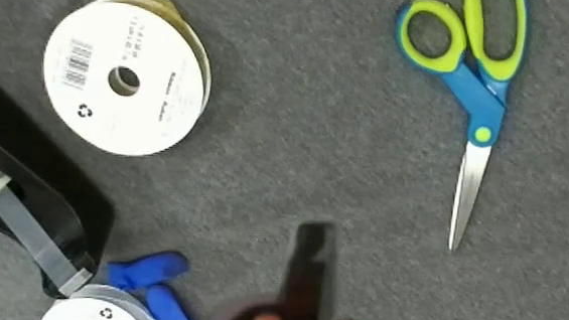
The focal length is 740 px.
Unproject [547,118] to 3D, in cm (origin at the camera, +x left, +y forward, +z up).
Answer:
(-17.5, 47.5, 2.8)

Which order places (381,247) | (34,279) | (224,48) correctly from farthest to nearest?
(34,279), (381,247), (224,48)

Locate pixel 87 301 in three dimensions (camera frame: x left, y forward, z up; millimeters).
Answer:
(141, 568, -104)

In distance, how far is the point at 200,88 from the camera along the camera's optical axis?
0.486 metres

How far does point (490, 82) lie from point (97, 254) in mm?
280

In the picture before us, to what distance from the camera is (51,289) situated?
511 mm

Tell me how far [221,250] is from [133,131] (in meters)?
0.110

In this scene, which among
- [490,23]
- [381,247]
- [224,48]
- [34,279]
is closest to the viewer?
[490,23]

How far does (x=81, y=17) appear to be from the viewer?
1.578 feet

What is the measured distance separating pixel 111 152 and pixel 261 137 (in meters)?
0.103

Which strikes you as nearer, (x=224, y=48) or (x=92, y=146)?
(x=224, y=48)

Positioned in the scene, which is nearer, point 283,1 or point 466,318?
point 283,1

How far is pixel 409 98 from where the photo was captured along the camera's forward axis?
1.594 ft

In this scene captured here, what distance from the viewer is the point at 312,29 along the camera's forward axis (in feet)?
1.570

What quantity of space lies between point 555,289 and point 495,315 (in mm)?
49

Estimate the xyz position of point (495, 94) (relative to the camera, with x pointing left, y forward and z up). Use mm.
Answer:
(-137, 466, 43)

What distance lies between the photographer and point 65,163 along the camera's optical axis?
0.540 meters

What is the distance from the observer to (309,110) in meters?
0.501

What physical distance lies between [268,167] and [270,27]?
9.9cm

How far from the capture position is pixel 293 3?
0.474 m

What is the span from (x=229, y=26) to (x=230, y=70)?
0.029m

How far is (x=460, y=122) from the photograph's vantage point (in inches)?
19.14

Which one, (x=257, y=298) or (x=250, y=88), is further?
(x=257, y=298)
